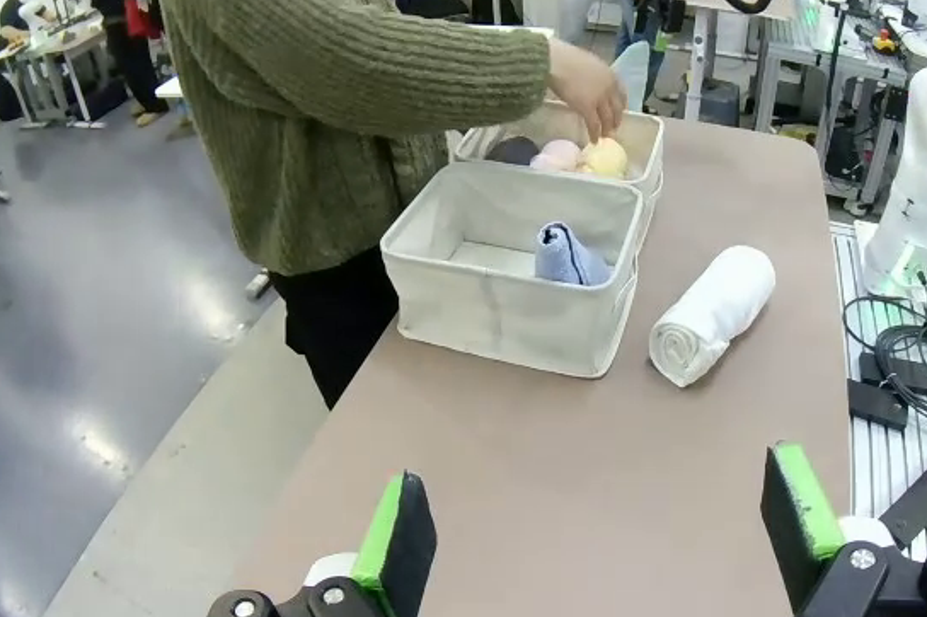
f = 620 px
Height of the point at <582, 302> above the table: 121 mm
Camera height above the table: 556 mm
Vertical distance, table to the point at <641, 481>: 0 mm
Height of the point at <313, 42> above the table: 387 mm
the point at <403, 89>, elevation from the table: 329 mm
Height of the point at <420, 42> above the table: 369 mm
